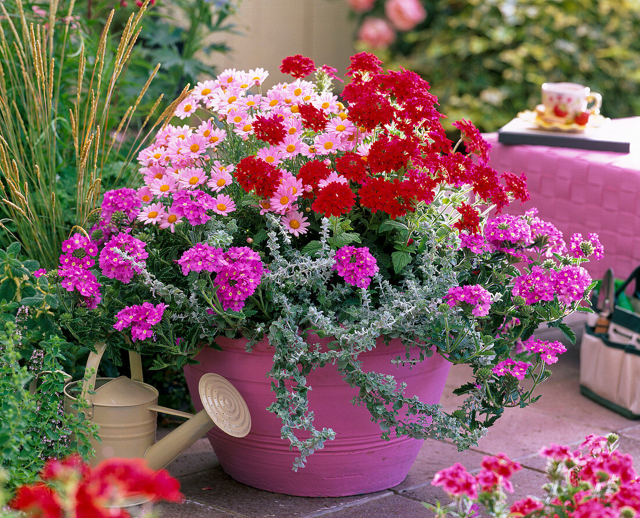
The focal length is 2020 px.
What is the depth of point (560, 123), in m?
3.377
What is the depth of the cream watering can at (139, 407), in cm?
265.6
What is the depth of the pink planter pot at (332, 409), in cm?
266.5
